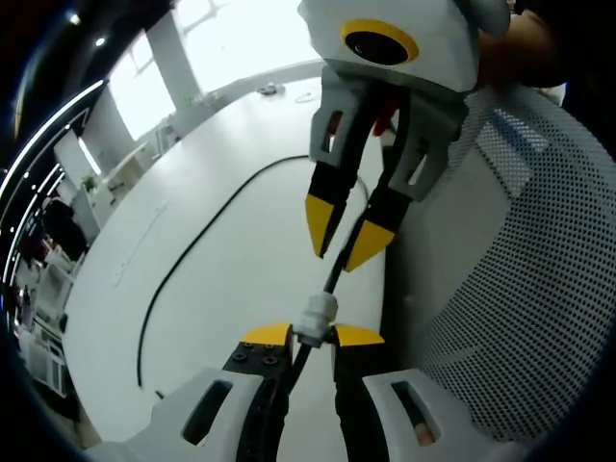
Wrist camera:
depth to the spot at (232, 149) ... 59.4cm
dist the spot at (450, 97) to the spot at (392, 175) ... 5.5cm
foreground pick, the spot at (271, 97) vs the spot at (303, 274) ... the spot at (303, 274)
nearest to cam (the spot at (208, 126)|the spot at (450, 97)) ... the spot at (450, 97)
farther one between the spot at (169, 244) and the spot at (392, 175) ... the spot at (169, 244)
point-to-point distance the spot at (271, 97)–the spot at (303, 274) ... 126.6cm
